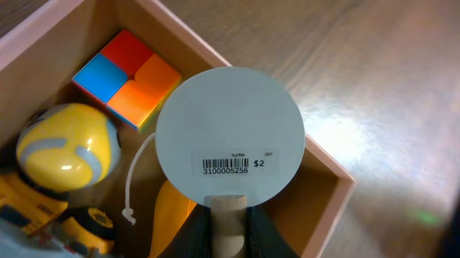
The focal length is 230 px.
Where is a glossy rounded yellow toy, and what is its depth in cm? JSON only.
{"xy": [67, 150], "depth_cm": 13.4}
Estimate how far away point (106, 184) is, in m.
0.19
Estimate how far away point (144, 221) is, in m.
0.20
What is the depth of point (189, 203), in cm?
15.2
